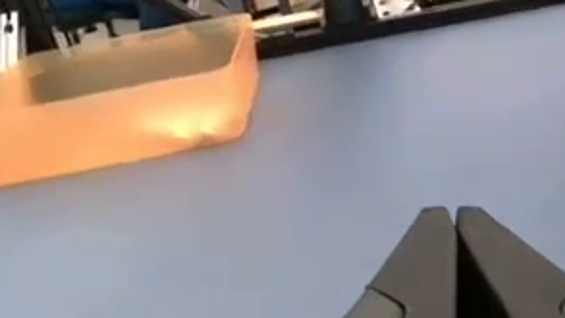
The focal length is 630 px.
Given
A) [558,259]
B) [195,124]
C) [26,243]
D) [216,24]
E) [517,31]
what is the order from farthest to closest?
[216,24] > [517,31] > [195,124] > [26,243] > [558,259]

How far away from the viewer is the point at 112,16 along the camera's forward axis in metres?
2.57

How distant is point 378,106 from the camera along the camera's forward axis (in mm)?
539

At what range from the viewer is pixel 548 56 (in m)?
0.55

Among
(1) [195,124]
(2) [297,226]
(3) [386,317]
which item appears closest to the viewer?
(3) [386,317]

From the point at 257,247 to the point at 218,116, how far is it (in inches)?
6.69

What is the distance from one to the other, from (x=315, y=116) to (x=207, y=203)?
140mm

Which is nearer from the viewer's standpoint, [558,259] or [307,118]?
[558,259]

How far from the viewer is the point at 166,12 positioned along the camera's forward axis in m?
0.73

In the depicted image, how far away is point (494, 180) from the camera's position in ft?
1.29

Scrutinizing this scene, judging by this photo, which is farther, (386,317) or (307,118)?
(307,118)

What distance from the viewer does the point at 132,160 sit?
0.56 metres

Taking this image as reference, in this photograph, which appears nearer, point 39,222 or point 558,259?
point 558,259

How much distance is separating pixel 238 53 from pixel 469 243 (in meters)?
0.49

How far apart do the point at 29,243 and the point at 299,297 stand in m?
0.23

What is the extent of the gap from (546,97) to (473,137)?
85 millimetres

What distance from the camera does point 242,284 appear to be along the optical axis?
0.37 m

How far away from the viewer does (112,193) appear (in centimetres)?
51.8

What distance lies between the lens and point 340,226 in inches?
15.57

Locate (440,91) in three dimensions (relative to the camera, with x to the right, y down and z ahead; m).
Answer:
(0.141, -0.060, 0.536)

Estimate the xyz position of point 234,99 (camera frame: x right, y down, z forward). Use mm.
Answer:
(-38, -50, 531)

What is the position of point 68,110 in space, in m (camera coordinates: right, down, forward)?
(-0.172, -0.040, 0.543)

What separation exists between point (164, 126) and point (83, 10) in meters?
2.11
